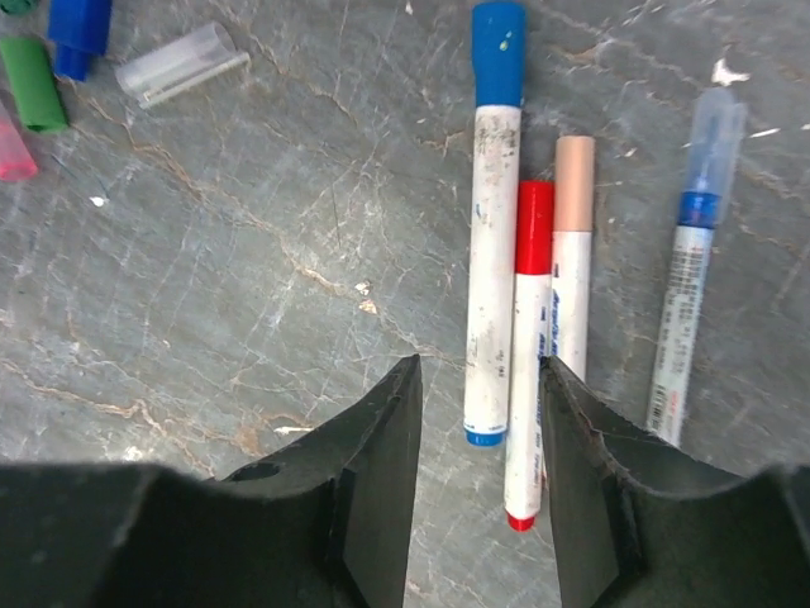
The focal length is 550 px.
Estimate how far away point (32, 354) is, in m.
0.22
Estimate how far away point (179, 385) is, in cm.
21.2
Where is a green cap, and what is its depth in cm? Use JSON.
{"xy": [25, 60], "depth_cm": 19.1}
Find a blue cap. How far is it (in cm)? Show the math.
Location: (506, 53)
Edges: (472, 54), (523, 54)
Apparent span = 523 − 472 = 51 px
Physical span ≈ 1.6 cm
Distance from the camera = focal length × physical span / apparent span = 550 × 1.6 / 51 = 17.3 cm
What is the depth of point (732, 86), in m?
0.17
